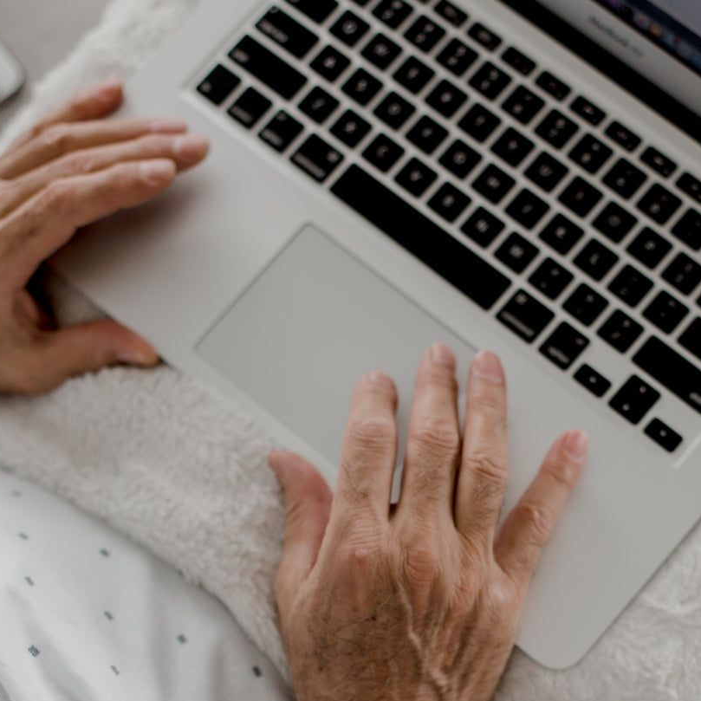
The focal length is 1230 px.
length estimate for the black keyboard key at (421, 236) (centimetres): 9.1
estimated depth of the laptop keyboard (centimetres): 55.8
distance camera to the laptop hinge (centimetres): 56.7
